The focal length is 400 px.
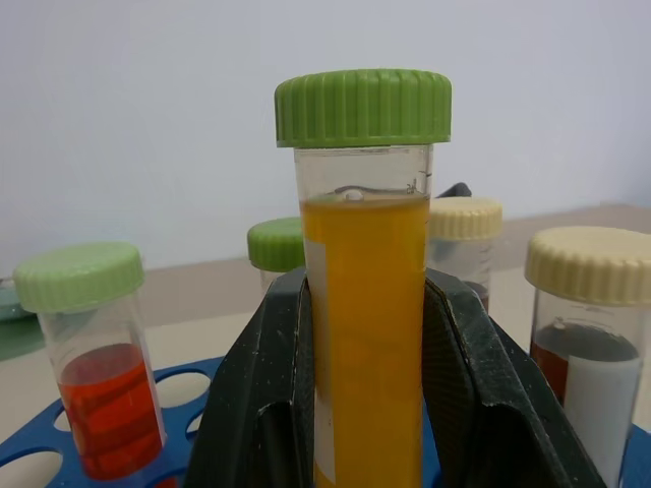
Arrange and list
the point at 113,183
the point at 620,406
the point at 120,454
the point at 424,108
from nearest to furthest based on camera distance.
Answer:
the point at 424,108 → the point at 620,406 → the point at 120,454 → the point at 113,183

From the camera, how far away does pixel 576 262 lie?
0.101 meters

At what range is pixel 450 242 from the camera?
16.6cm

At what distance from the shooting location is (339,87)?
64 millimetres

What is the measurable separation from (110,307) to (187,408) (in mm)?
68

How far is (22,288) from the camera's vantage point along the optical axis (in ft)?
0.393

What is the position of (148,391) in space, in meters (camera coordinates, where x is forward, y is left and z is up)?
(0.147, 0.066, -0.054)

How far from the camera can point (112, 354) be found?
0.136 metres

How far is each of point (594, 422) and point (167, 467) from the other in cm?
14.2

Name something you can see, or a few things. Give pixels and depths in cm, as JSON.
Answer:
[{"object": "upright yellow tube", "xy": [366, 337], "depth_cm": 7.7}]

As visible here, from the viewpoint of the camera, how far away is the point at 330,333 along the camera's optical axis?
0.259ft

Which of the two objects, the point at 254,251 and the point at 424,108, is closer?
the point at 424,108

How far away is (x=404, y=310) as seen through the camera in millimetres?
77

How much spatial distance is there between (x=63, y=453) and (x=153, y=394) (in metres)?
0.043

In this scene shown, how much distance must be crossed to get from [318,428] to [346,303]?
3.1 centimetres

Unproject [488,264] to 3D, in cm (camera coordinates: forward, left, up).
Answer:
(17.4, -7.0, -0.9)

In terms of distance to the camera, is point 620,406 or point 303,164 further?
point 620,406

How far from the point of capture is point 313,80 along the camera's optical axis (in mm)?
66
